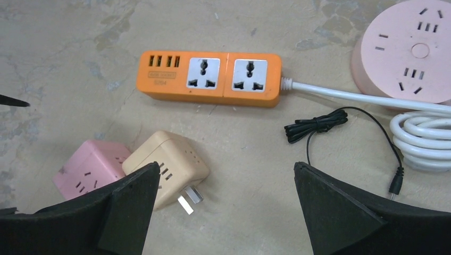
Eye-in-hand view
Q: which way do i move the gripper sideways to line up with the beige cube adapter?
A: left
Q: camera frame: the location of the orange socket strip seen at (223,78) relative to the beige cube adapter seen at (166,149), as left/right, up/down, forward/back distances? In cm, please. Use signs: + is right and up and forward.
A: [+5.1, +7.1, +2.7]
